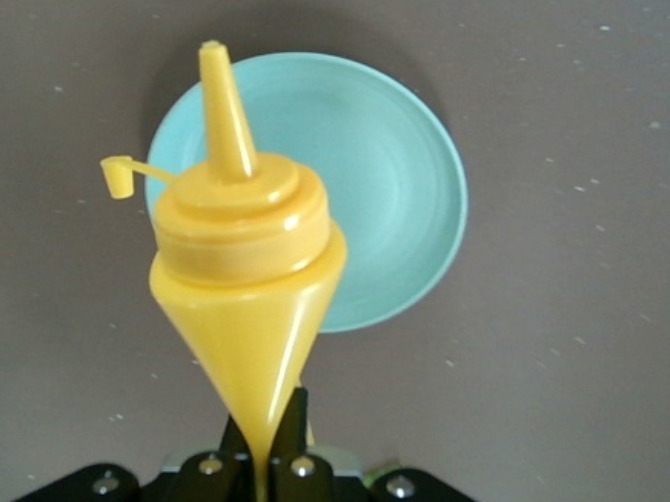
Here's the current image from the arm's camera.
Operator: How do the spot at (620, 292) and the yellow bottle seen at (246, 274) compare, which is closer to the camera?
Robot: yellow bottle seen at (246, 274)
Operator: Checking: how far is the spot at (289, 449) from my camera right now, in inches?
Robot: 5.1
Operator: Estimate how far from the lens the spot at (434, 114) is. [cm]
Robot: 35.1
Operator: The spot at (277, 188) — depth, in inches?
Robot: 4.7
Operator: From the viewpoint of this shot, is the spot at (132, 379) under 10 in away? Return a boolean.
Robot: False
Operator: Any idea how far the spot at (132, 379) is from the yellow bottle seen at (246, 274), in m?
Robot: 0.429
